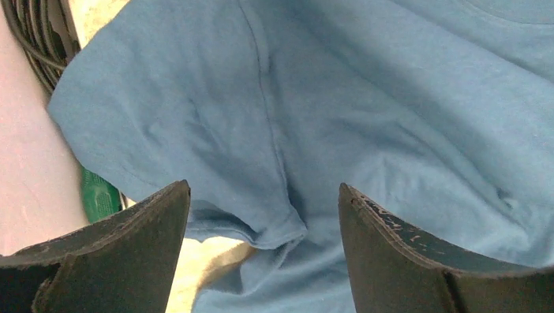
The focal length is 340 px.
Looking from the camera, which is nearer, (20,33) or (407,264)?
(407,264)

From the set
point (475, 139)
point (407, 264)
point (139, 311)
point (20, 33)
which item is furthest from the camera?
point (475, 139)

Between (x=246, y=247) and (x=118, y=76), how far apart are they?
15.6cm

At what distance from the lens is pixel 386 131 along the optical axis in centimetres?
24.3

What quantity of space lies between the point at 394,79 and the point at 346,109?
3.9cm

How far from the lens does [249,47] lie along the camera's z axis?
0.760 feet

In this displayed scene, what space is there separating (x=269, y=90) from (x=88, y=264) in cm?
18.5

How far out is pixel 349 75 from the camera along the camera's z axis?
0.237 meters

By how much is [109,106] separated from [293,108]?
12.7 cm

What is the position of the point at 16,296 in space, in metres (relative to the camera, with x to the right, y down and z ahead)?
(-0.039, 0.021, 0.051)

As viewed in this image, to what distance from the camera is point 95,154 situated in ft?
0.805

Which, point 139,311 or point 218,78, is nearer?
point 139,311

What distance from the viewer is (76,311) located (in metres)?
0.066

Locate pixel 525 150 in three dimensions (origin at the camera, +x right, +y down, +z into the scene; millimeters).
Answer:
(183, -5, 248)

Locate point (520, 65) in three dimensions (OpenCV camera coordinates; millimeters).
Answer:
(170, -64, 234)

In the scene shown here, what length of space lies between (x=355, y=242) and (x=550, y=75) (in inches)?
8.72

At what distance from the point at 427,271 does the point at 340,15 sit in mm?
202

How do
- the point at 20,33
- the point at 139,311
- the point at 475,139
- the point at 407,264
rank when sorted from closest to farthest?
the point at 407,264
the point at 139,311
the point at 20,33
the point at 475,139

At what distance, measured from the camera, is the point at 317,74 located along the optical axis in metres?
0.237

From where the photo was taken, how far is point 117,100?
0.751ft

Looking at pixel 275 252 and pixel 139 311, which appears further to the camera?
pixel 275 252

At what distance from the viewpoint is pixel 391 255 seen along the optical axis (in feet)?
0.267

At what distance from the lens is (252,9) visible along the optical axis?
8.92 inches
